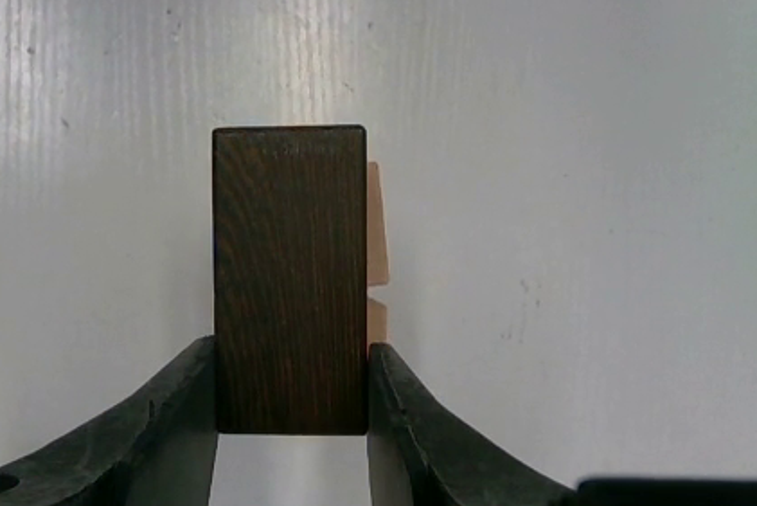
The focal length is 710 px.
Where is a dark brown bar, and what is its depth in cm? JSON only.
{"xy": [290, 200], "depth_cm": 13.6}
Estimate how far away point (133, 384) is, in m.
0.284
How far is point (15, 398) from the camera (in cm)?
27.8
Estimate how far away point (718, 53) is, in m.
0.305
